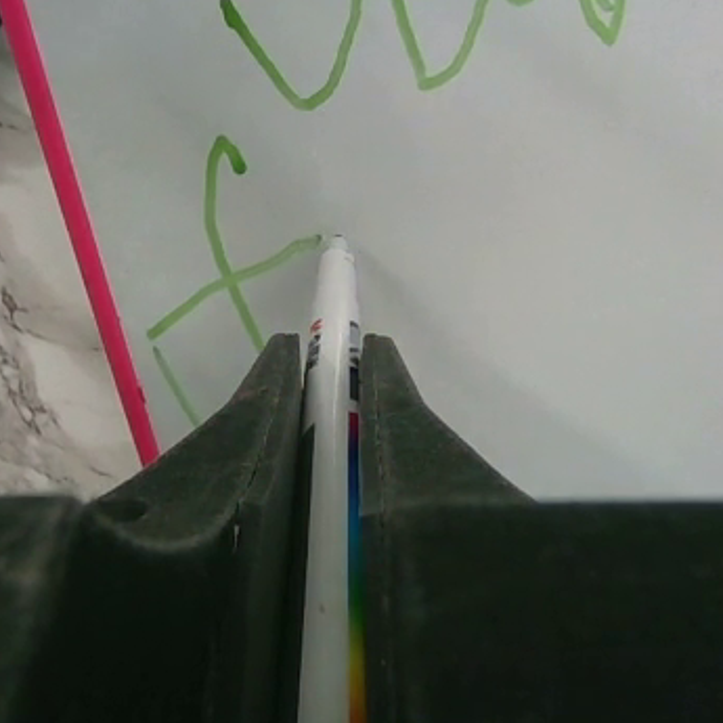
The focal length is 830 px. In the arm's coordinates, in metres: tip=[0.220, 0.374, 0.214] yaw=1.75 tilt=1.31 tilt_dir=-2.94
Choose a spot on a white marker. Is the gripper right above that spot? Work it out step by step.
White marker: at (321, 705)
Spot straight below the gripper: (338, 358)
Error right in the picture ≈ 0.004 m
Error up in the picture ≈ -0.053 m
Picture right, in the arm's axes = (cos(yaw), sin(yaw)) = (cos(1.75), sin(1.75)) = (-0.178, 0.984)
Picture up, in the arm's axes = (-sin(yaw), cos(yaw)) = (-0.984, -0.178)
Move = error right × picture right + error up × picture up = 0.004 × (-0.178, 0.984) + (-0.053) × (-0.984, -0.178) = (0.051, 0.013) m
New position = tip + move = (0.220, 0.374) + (0.051, 0.013) = (0.271, 0.387) m
Length of the move = √(0.051² + 0.013²) = 0.053 m
Lined up (within 0.02 m)? 0.053 ≥ 0.02, so no
